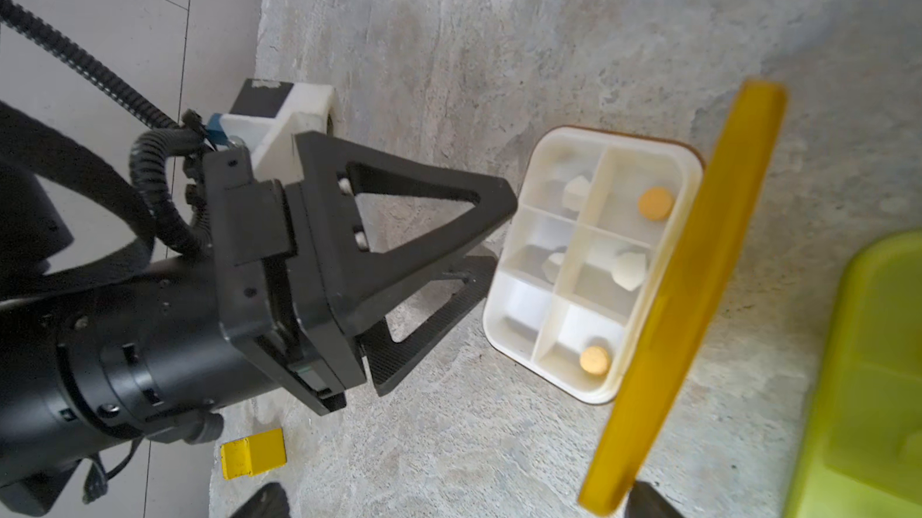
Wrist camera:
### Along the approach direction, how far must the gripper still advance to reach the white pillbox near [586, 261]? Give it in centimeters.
about 8.6 cm

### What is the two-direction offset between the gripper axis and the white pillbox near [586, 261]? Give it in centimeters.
5.5 cm right, 2.0 cm up

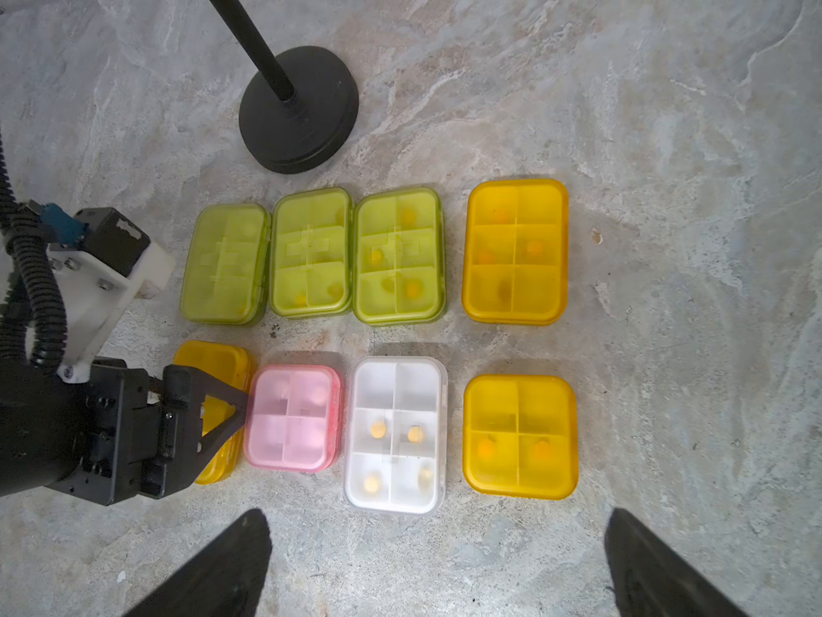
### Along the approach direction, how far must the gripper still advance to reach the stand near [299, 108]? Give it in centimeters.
about 29.9 cm

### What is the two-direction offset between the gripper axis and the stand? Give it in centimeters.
12.2 cm left, 11.3 cm up

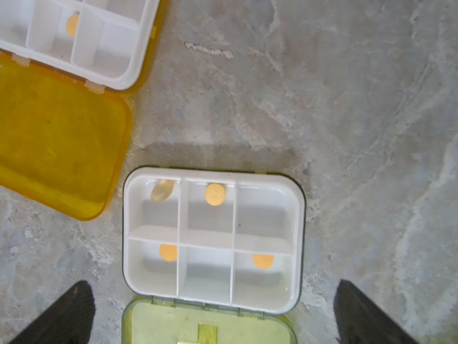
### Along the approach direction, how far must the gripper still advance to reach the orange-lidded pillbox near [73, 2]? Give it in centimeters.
about 9.9 cm

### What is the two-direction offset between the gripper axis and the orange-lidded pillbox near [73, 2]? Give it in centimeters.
7.6 cm left, 8.7 cm up

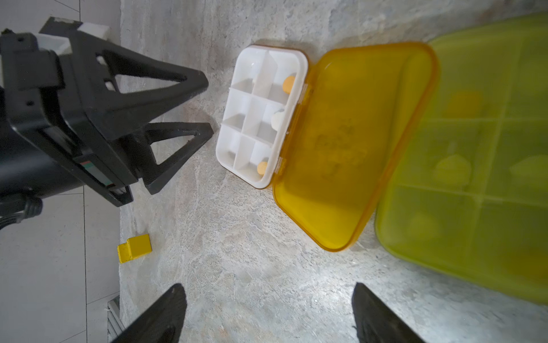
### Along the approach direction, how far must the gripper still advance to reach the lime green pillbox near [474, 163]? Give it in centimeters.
about 1.3 cm

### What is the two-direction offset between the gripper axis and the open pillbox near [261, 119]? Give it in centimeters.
0.5 cm left, 5.8 cm up

